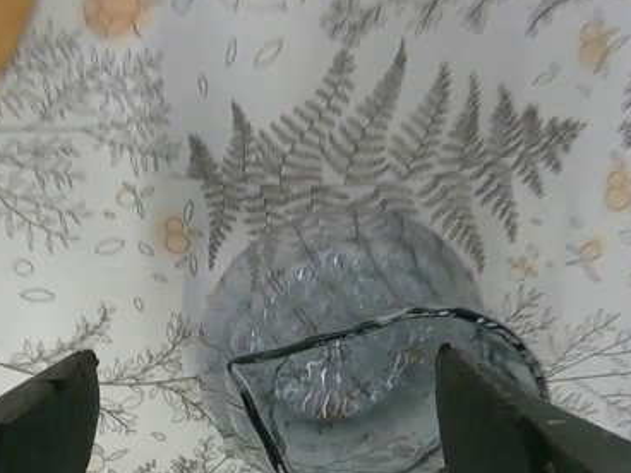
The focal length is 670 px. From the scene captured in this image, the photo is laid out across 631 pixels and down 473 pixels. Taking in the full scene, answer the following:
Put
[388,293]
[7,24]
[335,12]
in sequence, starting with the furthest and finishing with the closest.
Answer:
[388,293], [335,12], [7,24]

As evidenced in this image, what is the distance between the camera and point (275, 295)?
0.854 ft

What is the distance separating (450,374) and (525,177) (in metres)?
0.16

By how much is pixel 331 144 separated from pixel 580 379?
0.502 feet

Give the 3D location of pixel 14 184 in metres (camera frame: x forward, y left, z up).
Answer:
(0.233, 0.106, 0.018)

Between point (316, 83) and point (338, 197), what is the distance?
43 millimetres

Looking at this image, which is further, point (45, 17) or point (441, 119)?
point (441, 119)

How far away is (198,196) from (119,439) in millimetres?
100

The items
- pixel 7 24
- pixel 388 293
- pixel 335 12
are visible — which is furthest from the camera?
pixel 388 293

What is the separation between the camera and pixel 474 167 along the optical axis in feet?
0.89

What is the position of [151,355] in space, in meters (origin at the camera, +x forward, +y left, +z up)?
(0.253, 0.063, -0.046)

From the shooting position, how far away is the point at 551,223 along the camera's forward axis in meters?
0.28

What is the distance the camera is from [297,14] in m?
0.25

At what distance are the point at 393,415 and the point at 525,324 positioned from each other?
0.225ft

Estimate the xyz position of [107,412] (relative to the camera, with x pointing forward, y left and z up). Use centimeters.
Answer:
(25.2, 8.1, -6.8)

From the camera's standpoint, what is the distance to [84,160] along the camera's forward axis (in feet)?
0.78

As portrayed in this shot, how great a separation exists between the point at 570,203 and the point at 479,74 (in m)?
0.07

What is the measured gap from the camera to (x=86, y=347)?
0.809ft

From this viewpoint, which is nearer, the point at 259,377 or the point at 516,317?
the point at 259,377

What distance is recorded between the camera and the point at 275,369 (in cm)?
26.3

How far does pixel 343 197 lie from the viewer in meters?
0.26

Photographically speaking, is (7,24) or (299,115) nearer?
(7,24)

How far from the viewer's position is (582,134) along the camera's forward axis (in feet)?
0.92
